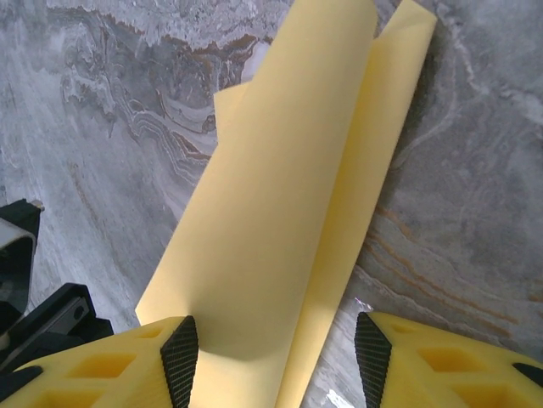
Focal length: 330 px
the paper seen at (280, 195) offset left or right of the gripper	1mm to the right
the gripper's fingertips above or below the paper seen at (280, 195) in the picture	below
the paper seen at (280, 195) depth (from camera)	85mm
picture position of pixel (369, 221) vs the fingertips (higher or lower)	higher
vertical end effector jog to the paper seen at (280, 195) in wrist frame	38mm up
